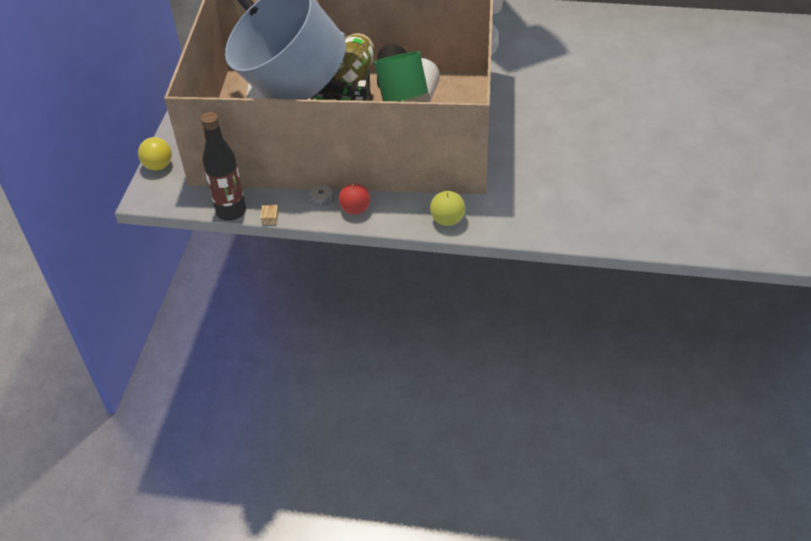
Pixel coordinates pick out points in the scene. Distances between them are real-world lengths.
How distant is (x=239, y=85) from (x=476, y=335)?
3.019ft

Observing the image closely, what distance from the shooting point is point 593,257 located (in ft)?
5.85

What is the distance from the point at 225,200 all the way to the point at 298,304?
88.1 cm

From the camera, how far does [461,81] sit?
2143mm

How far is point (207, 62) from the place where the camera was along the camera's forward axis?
2.04 m

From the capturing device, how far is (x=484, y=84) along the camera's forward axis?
213.1 centimetres

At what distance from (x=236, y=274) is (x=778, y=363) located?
1.50m

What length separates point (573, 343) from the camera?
256.2cm

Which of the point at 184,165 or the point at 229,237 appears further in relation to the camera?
the point at 229,237

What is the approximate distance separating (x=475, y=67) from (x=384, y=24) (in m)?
0.23

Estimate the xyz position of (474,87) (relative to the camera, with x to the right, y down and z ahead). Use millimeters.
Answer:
(152, -403, 2127)

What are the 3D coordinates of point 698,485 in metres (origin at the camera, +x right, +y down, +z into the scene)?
(0.689, 0.506, 2.269)

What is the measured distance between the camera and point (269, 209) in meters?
1.87

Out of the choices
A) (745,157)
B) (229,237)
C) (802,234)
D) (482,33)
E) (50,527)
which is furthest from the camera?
(229,237)

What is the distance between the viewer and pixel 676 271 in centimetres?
177.5

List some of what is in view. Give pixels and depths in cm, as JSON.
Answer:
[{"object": "bottle", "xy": [221, 172], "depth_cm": 178.4}, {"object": "ball", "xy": [155, 154], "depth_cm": 193.5}]

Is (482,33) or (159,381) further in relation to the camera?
(159,381)

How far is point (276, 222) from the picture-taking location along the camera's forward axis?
1.86 meters
